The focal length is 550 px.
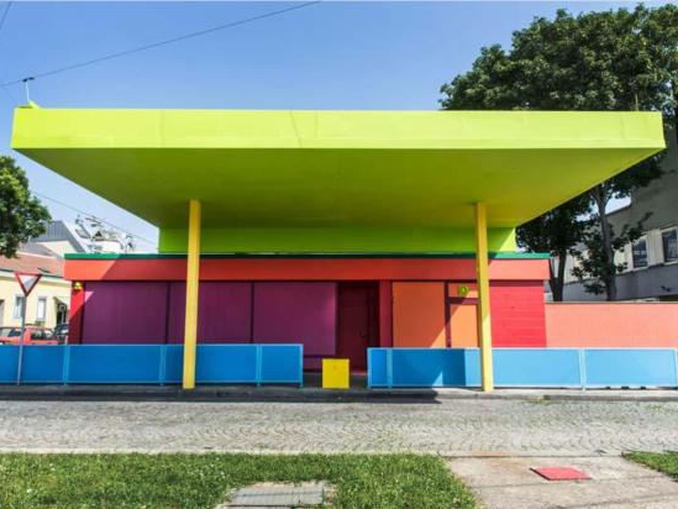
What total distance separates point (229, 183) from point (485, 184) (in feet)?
18.2

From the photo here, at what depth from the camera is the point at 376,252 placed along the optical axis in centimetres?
1681

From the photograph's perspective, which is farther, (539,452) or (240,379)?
(240,379)

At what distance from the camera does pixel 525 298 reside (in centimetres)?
1633

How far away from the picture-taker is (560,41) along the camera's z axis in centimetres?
2255

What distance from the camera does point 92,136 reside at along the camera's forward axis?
942cm

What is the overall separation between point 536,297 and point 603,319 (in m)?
3.14

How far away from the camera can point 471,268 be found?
643 inches

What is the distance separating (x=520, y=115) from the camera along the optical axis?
9853 mm

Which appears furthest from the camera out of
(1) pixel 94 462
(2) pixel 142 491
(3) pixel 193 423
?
(3) pixel 193 423

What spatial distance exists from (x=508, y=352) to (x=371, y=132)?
626cm

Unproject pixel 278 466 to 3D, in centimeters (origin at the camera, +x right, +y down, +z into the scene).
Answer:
(-66, 230, 597)

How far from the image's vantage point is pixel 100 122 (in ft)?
31.1

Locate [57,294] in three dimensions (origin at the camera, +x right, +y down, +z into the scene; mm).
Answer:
(-20127, 2868, 38966)

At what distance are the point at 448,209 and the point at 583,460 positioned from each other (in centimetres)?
875

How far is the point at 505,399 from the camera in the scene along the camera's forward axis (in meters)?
12.0

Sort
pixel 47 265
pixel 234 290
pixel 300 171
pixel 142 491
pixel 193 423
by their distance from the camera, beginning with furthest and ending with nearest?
pixel 47 265
pixel 234 290
pixel 300 171
pixel 193 423
pixel 142 491

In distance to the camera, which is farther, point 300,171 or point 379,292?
point 379,292

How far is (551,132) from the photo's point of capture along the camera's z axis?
978 cm

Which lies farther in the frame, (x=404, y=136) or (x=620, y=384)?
(x=620, y=384)

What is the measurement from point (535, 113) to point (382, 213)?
5.76 m

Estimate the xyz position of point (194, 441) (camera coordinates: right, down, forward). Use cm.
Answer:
(-197, 256, 748)

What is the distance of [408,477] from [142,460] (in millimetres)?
2975
